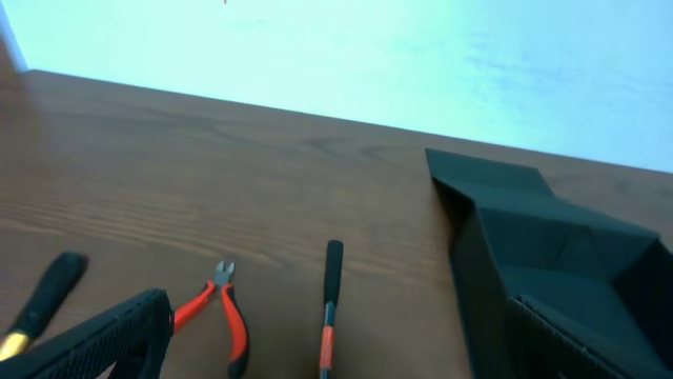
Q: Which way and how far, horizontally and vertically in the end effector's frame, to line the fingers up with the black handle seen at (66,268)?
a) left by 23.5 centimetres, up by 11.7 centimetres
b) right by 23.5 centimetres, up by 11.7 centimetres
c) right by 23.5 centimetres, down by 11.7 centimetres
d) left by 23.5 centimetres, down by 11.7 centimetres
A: d
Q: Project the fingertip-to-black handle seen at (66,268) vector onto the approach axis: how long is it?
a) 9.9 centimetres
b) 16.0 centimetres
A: b
